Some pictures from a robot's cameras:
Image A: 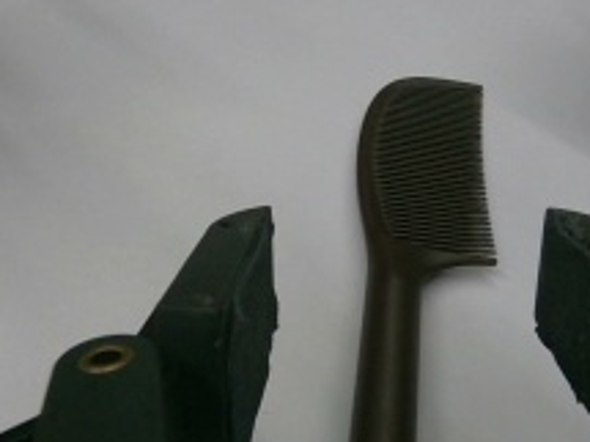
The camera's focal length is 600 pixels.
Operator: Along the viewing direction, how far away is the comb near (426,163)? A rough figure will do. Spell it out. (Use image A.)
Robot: twenty-four centimetres
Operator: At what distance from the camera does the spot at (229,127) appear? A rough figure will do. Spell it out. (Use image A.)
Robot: twenty-seven centimetres
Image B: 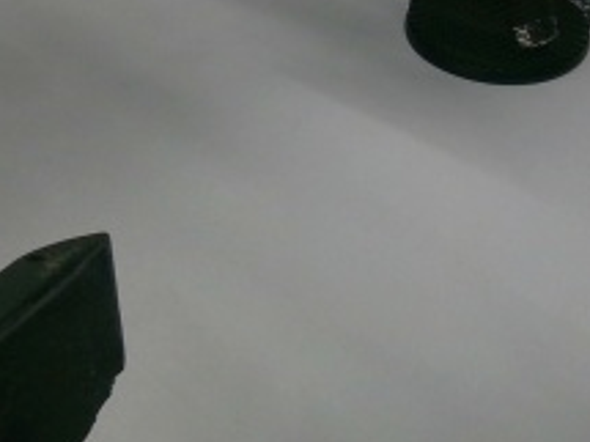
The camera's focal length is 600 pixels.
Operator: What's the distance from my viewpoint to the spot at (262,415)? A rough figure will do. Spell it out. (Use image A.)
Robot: eighteen centimetres
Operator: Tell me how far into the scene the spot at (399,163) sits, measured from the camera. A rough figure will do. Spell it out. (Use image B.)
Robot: twenty-two centimetres
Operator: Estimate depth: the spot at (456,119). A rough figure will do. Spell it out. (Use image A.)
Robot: twenty-five centimetres
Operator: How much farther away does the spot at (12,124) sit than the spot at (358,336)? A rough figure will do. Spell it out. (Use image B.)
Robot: seven centimetres
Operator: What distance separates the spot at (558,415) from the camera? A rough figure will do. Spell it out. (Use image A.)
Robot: seventeen centimetres
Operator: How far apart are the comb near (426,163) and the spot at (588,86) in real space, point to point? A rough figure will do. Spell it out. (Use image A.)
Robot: nine centimetres
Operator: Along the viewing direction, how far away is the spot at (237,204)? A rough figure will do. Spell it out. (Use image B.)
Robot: twenty-one centimetres
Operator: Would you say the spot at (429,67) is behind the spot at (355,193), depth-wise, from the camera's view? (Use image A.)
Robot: yes
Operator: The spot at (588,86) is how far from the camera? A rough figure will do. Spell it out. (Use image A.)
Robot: twenty-six centimetres
